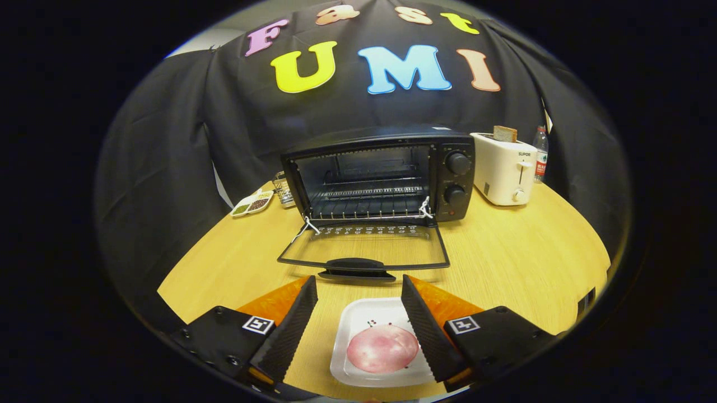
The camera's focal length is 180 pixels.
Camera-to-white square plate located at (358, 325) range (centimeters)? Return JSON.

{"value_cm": 19}

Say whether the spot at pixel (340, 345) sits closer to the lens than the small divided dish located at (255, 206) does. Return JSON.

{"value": true}

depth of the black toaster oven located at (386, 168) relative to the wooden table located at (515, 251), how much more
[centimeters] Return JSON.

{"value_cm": 27}

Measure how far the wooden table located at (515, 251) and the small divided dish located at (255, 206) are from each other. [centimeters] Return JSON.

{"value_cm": 70}

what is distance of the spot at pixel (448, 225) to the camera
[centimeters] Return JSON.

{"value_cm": 33}

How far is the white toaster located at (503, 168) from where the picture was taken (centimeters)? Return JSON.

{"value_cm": 28}

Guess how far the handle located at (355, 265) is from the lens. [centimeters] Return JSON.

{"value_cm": 23}

